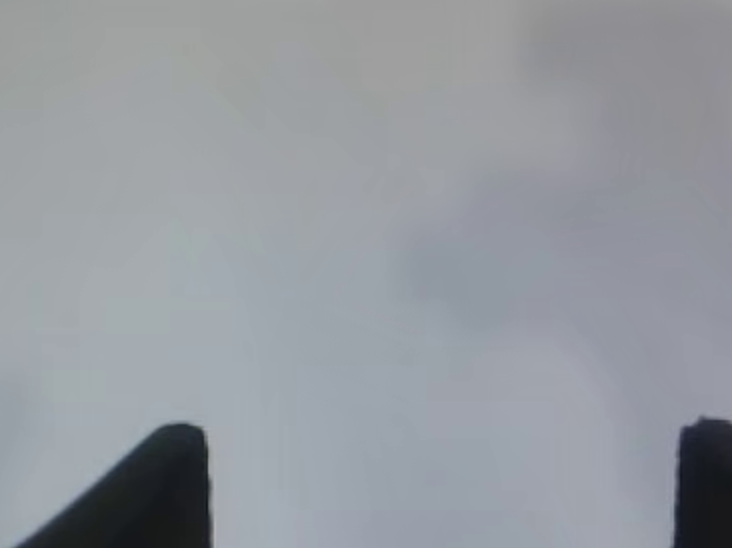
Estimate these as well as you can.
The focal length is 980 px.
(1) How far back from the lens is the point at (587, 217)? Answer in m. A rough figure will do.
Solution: 0.40 m
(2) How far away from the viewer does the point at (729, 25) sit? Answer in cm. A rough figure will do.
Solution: 43 cm
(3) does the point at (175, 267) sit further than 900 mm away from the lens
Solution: nope
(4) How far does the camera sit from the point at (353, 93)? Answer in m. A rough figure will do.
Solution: 0.41 m
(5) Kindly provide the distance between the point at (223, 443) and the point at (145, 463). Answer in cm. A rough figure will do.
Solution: 26 cm
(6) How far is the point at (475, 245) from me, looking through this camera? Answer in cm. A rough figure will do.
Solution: 39 cm
